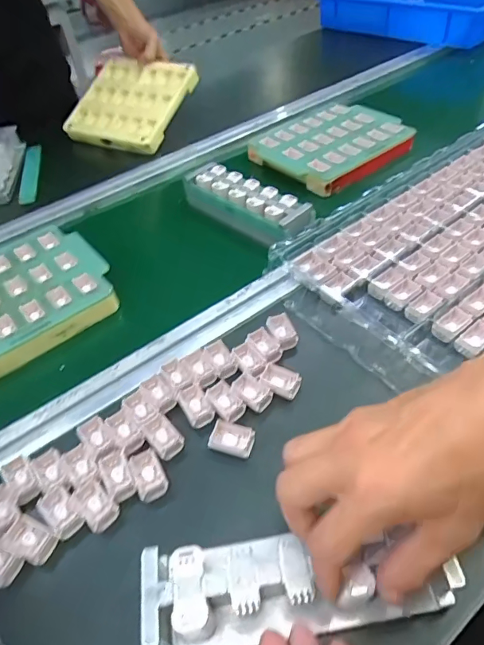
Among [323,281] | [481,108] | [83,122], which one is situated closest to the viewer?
[323,281]

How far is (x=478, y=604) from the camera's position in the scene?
0.297 meters

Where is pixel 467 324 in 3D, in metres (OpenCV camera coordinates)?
(0.216, 0.002, 0.425)

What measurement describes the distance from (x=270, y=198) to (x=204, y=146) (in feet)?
0.821

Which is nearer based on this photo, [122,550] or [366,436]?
[366,436]

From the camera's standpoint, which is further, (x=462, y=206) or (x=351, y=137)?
(x=351, y=137)

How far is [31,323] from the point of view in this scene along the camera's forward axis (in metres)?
0.472

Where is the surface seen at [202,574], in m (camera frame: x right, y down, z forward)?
(-0.024, 0.153, 0.270)

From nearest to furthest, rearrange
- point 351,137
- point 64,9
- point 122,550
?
point 122,550 < point 351,137 < point 64,9

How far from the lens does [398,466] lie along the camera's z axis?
22.1 centimetres

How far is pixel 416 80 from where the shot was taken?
97.3cm

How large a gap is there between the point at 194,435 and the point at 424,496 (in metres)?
0.211

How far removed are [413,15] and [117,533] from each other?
1145 mm

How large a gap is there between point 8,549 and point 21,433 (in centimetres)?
10.4

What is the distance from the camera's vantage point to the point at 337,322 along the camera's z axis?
1.459 ft

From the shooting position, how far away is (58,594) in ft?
1.007

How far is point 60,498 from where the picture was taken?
347 mm

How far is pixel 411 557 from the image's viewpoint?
0.232 meters

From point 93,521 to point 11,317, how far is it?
0.853 feet

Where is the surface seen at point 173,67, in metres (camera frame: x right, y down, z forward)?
(-0.122, -0.452, 0.787)

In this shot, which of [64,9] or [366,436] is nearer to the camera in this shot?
[366,436]

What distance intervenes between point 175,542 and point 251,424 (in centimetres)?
10.9

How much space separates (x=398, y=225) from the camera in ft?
1.751
